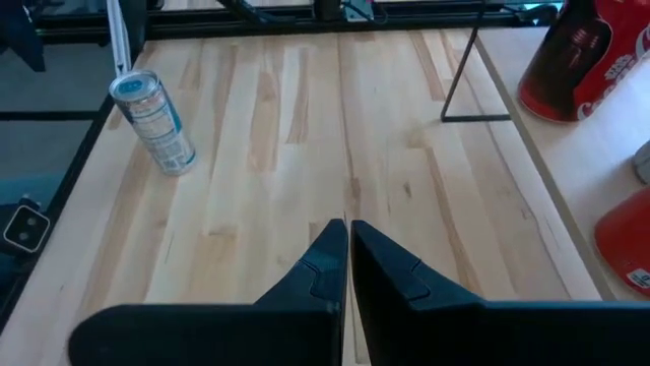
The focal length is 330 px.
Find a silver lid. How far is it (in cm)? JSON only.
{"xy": [134, 85], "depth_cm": 35.5}
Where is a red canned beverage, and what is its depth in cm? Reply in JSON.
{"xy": [594, 46], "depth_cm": 23.0}
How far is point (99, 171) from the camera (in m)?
0.46
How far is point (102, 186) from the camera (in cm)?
44.4
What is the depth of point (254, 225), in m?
0.41
